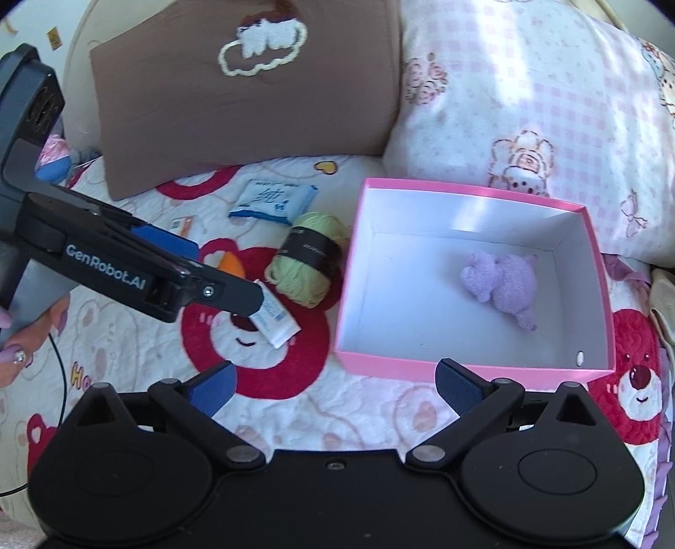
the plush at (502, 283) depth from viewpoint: 33.6 cm
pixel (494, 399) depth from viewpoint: 7.9 cm
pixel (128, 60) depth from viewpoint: 37.0 cm
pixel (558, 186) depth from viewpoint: 33.3 cm
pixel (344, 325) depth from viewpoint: 28.3 cm
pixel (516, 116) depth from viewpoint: 30.8 cm
